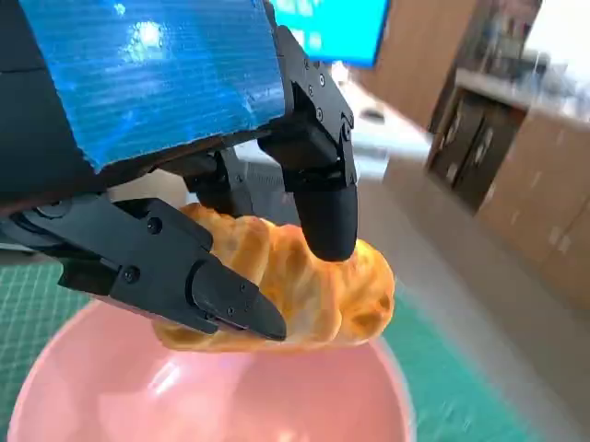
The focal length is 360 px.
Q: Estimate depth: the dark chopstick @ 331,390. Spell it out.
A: Not visible
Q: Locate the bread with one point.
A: 295,286
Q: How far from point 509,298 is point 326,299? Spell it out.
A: One hundred ninety-five centimetres
